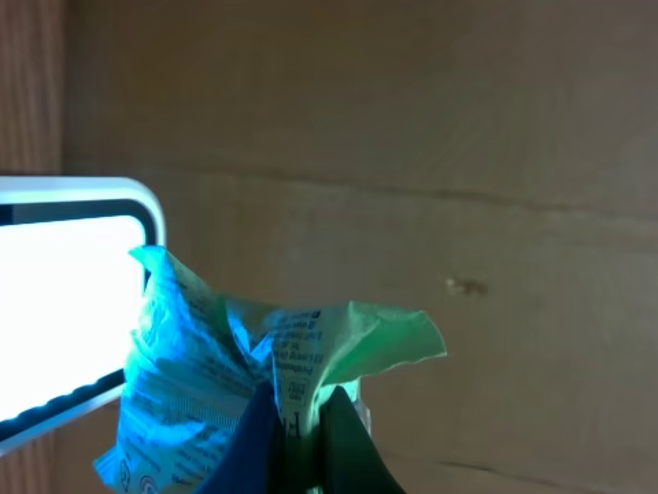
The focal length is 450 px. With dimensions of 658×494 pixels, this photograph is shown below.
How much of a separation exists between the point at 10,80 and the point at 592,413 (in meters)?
0.333

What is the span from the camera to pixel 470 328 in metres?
0.238

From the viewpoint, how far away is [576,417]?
0.769 ft

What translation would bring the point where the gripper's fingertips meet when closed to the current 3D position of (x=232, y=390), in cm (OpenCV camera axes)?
(-2.0, 0.2, 1.6)

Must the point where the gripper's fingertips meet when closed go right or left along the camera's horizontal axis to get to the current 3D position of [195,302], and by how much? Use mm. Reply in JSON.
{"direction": "left", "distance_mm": 33}

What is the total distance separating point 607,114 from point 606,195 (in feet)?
0.127

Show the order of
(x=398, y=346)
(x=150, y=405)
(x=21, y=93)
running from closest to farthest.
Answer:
(x=398, y=346), (x=150, y=405), (x=21, y=93)

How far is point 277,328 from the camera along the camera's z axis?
10.3 cm

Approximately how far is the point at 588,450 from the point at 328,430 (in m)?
0.223

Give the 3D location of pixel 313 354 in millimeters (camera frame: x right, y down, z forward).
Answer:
(-3, 22, 90)

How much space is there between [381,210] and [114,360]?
0.146 meters

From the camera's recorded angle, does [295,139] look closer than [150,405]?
No

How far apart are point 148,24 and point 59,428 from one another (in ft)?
0.812

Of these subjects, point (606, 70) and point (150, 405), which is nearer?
point (150, 405)

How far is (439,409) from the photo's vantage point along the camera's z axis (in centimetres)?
24.6

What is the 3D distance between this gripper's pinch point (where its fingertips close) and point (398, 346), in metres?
0.025

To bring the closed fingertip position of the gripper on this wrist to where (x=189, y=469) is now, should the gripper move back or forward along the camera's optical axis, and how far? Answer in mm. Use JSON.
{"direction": "forward", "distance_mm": 23}

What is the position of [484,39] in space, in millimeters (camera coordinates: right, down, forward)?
(77, -104, 224)

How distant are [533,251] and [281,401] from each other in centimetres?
18.7

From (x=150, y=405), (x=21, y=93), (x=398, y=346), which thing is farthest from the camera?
(x=21, y=93)

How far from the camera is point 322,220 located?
24.4cm

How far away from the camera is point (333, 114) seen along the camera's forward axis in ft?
0.778

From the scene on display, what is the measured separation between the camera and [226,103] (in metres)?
0.243

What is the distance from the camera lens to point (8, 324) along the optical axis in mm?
132

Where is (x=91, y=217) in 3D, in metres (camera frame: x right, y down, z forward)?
(-0.084, -0.010, 0.153)

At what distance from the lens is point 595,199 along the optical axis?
22.2 centimetres

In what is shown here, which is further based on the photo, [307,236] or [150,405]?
[307,236]
